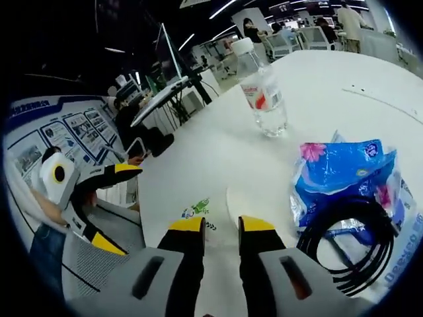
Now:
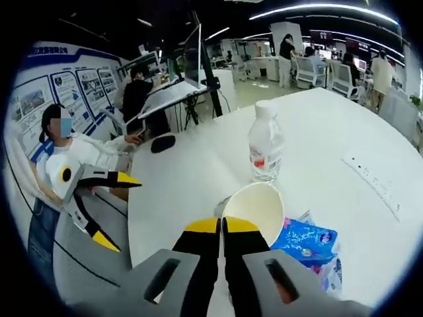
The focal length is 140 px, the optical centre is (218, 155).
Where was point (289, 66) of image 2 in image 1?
[263, 48]
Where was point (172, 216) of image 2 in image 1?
[186, 204]
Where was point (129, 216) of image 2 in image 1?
[142, 224]
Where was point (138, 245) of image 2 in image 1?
hidden
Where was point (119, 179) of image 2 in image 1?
[116, 170]
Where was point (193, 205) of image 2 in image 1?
[207, 183]
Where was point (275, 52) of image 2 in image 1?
hidden
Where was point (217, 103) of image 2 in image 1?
[204, 92]
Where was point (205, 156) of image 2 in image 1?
[207, 136]
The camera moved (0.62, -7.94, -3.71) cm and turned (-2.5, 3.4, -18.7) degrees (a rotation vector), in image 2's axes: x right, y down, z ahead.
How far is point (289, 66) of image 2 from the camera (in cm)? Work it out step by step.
Match in image 1: (263, 48)
Lens distortion: too large to triangulate
Estimated depth ≈ 248.3 cm
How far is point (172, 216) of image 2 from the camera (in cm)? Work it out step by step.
Match in image 1: (186, 204)
Lens distortion: too large to triangulate
Estimated depth ≈ 27.0 cm
